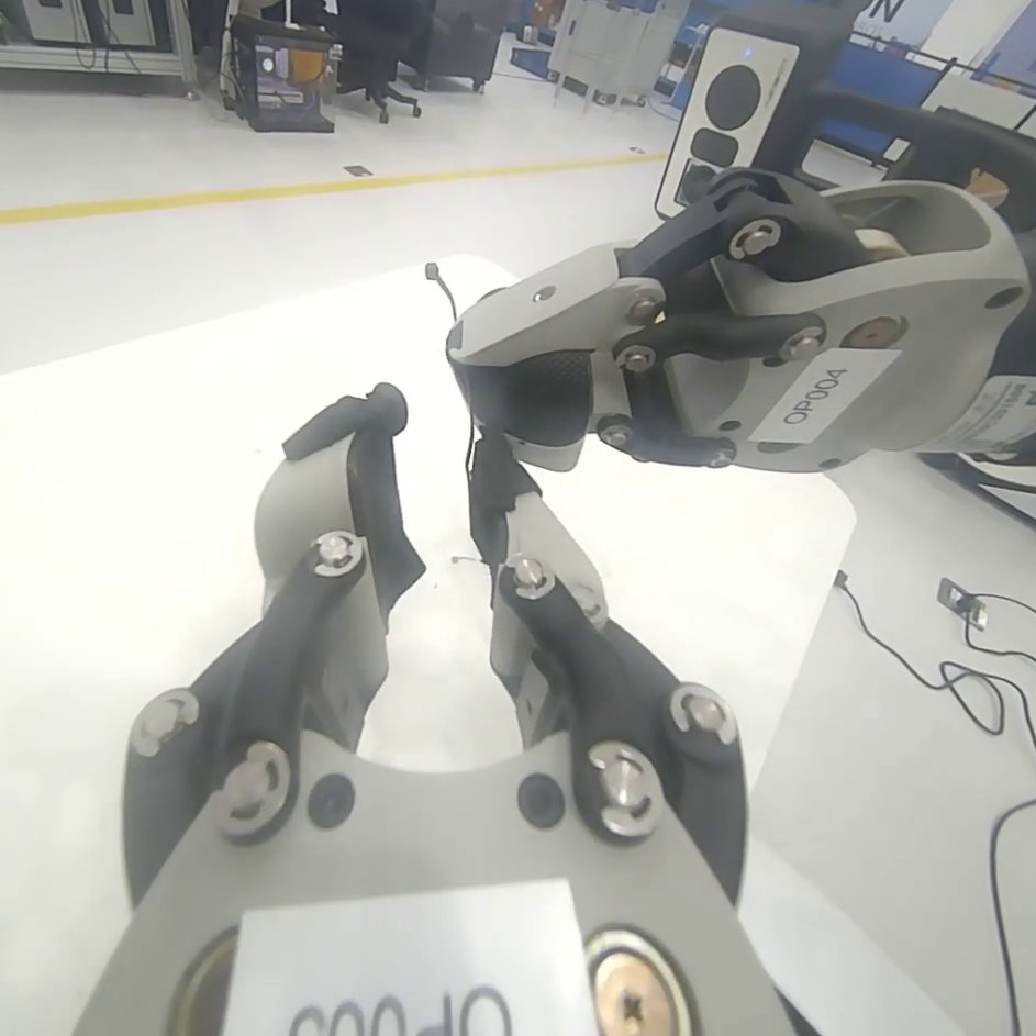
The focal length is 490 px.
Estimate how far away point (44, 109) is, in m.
2.241
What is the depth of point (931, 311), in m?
0.101
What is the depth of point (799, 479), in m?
0.536
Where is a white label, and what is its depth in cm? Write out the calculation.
Position in the image: (471, 961)
Endpoints: (235, 957), (583, 957)
Span in the image = 583 − 235 = 348 px
Actual span ≈ 3.4 cm
Depth = focal length × actual span / span in the image = 490 × 3.4 / 348 = 4.8 cm
